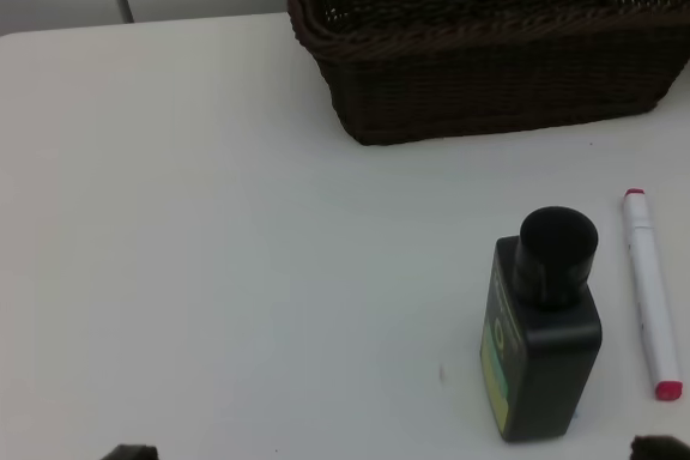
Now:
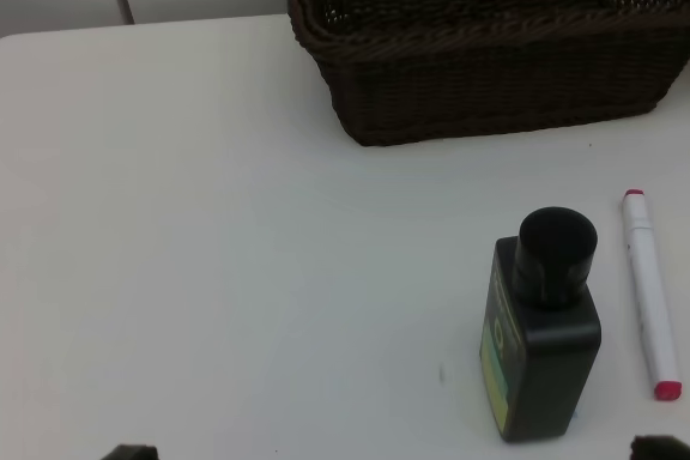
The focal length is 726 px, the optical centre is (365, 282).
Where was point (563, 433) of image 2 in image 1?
[564, 432]
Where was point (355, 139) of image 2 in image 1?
[355, 138]
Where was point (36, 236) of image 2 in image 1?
[35, 235]
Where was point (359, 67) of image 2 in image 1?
[359, 66]
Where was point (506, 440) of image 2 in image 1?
[506, 440]
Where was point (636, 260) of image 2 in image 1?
[637, 260]
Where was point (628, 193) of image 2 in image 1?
[628, 192]
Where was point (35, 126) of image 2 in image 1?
[34, 125]
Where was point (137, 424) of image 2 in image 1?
[136, 424]
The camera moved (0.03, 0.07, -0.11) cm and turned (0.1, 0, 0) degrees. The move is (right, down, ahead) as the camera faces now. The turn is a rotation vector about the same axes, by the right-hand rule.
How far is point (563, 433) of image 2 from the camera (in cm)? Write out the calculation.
Same point in image 1: (564, 432)
Lens distortion: small
With the camera's turn undone = (564, 432) rotated by (-0.1, 0, 0) degrees = (564, 433)
Disparity in x = 564 - 563 = 1 px, too small to triangulate
Estimated depth ~ 40.2 cm
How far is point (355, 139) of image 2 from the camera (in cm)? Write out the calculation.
Same point in image 1: (355, 138)
Lens distortion: small
With the camera's turn undone = (355, 138) rotated by (-0.1, 0, 0) degrees = (355, 139)
Disparity in x = 355 - 355 = 0 px, too small to triangulate
Estimated depth ~ 55.4 cm
